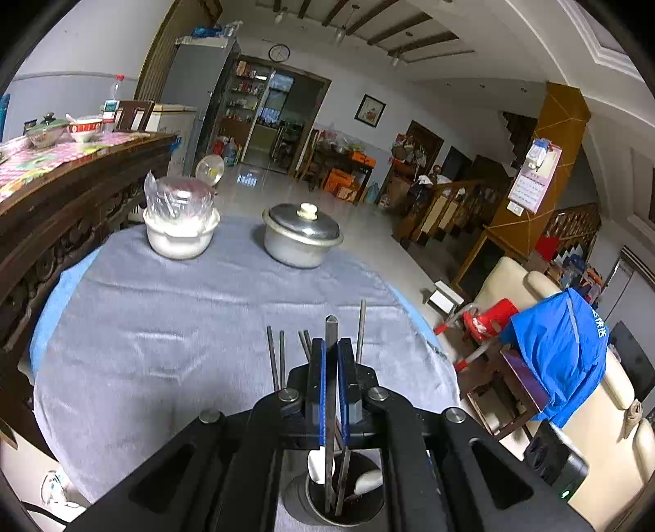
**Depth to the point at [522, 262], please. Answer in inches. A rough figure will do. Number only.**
71

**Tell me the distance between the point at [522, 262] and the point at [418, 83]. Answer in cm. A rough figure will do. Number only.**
418

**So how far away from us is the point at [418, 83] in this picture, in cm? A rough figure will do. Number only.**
361

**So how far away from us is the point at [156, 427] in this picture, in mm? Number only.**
213

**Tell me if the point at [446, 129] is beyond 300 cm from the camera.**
Yes.

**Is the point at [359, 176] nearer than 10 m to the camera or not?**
Yes.

